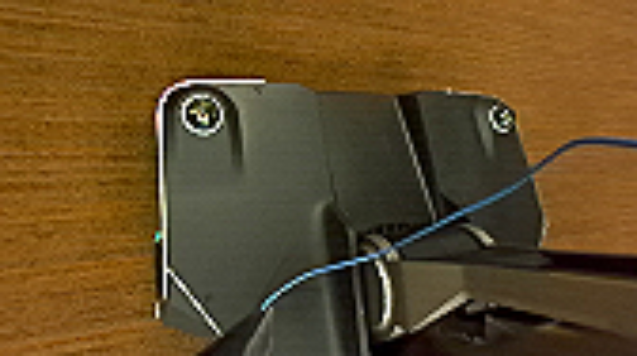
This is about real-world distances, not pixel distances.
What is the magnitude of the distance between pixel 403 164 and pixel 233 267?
33.4 cm

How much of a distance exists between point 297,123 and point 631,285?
40.1cm

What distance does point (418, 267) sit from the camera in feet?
1.197

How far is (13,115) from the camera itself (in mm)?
630

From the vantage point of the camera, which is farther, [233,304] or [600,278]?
[233,304]

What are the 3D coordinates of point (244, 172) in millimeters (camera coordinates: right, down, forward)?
(-99, -8, 463)

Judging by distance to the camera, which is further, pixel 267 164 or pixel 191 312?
pixel 267 164

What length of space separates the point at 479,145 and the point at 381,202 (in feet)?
0.749

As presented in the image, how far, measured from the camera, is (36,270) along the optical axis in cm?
61.4

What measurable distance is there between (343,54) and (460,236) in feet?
1.891

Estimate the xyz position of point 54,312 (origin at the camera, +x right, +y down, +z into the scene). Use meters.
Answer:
(-0.474, 0.242, 0.618)

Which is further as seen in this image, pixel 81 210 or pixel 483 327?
pixel 81 210

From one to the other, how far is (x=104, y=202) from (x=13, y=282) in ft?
0.628

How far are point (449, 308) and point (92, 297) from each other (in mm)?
629

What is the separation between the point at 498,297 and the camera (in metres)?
0.300

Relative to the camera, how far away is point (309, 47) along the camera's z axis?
0.819 m

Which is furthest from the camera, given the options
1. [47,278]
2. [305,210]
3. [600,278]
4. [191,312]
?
[47,278]

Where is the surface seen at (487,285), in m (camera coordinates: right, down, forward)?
(0.152, 0.097, 0.310)

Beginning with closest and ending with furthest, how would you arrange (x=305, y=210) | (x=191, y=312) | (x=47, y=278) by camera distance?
(x=191, y=312)
(x=305, y=210)
(x=47, y=278)

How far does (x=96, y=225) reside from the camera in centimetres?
64.5

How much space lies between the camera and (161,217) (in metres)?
0.417

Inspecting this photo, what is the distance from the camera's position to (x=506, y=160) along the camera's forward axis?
2.106ft

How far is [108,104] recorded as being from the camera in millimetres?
690
